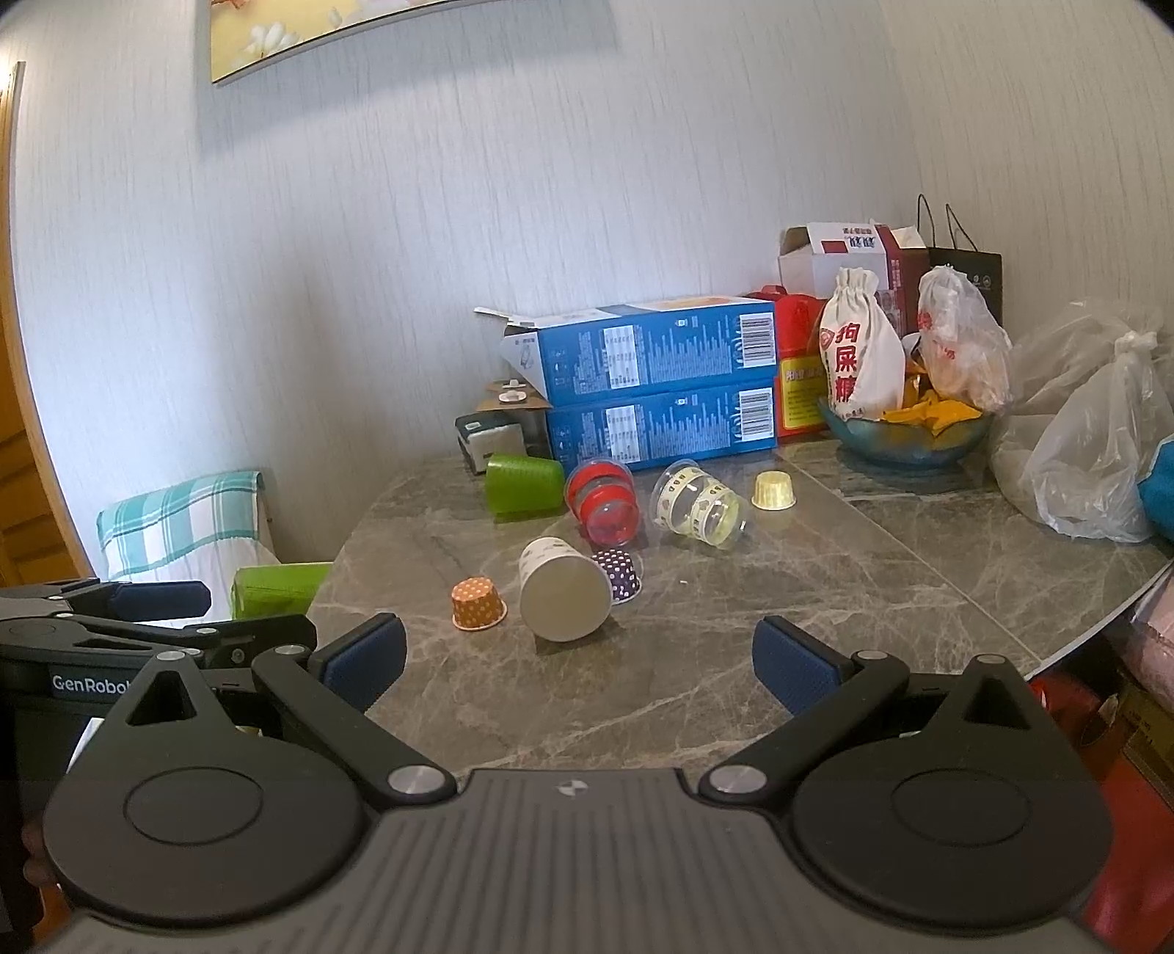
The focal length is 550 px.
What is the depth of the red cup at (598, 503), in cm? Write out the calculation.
Actual span: about 7.0 cm
Endpoints: (569, 509), (636, 496)
Span in pixels = sqrt((636 - 569)^2 + (509 - 496)^2) = 68 px
Distance = focal length * actual span / span in pixels = 550 * 7.0 / 68 = 56.6 cm
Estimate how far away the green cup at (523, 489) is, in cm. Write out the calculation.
Actual span: about 6.9 cm
Endpoints: (523, 515), (525, 456)
Span in pixels = sqrt((525 - 523)^2 + (515 - 456)^2) = 59 px
Distance = focal length * actual span / span in pixels = 550 * 6.9 / 59 = 64.3 cm
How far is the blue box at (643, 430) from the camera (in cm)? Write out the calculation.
Actual span: about 30.8 cm
Endpoints: (552, 447), (776, 407)
Span in pixels = sqrt((776 - 552)^2 + (447 - 407)^2) = 228 px
Distance = focal length * actual span / span in pixels = 550 * 30.8 / 228 = 74.3 cm
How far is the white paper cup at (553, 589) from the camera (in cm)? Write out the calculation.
Actual span: about 6.8 cm
Endpoints: (520, 590), (610, 588)
Span in pixels = sqrt((610 - 520)^2 + (590 - 588)^2) = 90 px
Distance = focal length * actual span / span in pixels = 550 * 6.8 / 90 = 41.6 cm
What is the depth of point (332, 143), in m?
0.74
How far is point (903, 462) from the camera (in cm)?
55.8
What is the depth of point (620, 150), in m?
0.80
